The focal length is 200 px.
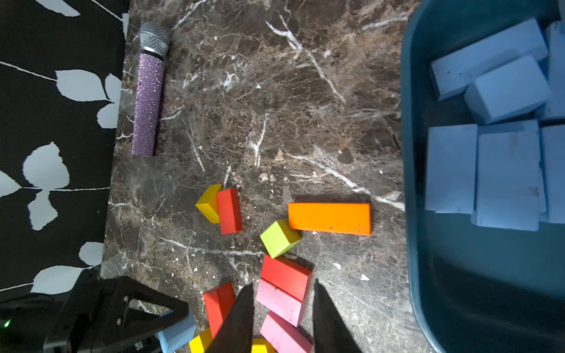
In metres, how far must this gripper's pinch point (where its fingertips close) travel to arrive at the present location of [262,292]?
0.174

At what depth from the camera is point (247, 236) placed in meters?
0.282

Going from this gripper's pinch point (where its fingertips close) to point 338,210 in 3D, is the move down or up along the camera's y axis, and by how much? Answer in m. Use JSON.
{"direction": "up", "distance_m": 0.022}

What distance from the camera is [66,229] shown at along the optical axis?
1.670 ft

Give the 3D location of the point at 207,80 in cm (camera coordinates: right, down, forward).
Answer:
(-12.4, -16.1, 34.0)

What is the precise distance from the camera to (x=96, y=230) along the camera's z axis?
21.96 inches

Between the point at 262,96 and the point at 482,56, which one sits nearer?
the point at 482,56

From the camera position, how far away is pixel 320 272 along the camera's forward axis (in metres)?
0.227

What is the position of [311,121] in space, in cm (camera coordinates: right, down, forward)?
(3.9, -6.8, 24.0)

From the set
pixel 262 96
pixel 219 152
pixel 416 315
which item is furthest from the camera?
pixel 219 152

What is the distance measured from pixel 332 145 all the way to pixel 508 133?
0.132 meters

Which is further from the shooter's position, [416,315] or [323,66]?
[323,66]

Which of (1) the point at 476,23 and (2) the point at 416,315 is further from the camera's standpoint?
(1) the point at 476,23

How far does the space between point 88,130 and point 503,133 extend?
75.9 cm

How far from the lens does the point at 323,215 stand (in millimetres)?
213

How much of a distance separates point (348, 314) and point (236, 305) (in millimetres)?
181

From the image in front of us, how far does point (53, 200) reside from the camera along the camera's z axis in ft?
1.582

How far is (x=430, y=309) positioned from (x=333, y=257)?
9.3cm

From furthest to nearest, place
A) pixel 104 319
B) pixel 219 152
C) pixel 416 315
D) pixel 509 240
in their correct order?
pixel 219 152 → pixel 104 319 → pixel 509 240 → pixel 416 315

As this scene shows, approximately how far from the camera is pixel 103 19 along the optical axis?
0.506 m

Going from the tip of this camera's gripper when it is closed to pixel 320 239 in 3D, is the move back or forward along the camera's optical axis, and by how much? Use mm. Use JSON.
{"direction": "forward", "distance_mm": 134}

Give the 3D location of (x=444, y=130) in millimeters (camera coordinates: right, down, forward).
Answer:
(124, -36, 149)

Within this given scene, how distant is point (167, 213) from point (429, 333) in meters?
0.410

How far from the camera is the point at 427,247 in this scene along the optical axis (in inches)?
6.85

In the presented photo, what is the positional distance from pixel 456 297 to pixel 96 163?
2.488 feet

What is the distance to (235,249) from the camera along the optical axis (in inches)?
11.54

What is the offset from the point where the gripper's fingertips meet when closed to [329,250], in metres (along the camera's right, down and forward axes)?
(0.055, 0.022, 0.128)
